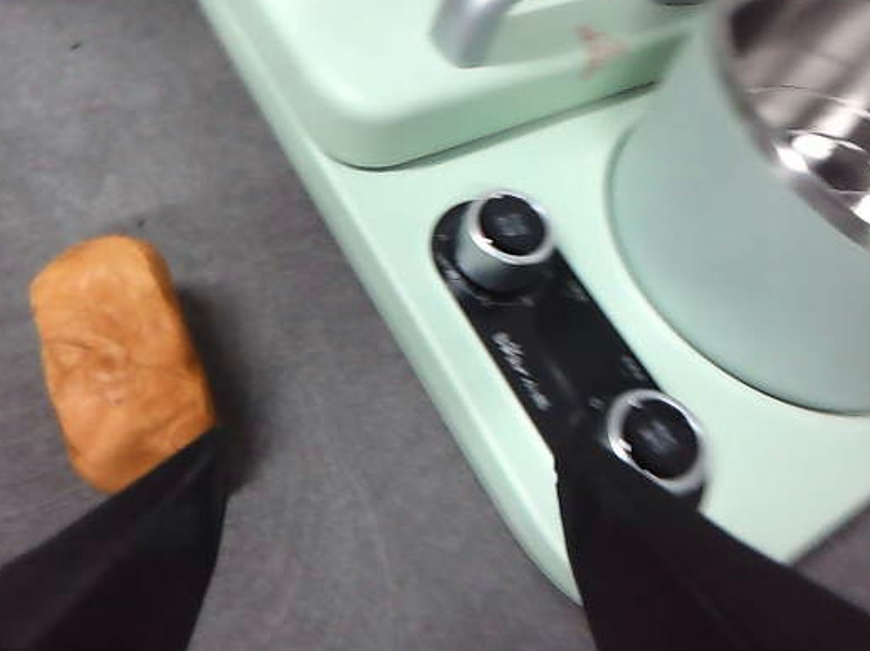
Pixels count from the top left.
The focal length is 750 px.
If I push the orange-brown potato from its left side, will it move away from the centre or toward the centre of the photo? toward the centre
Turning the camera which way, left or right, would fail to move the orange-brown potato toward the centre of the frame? right
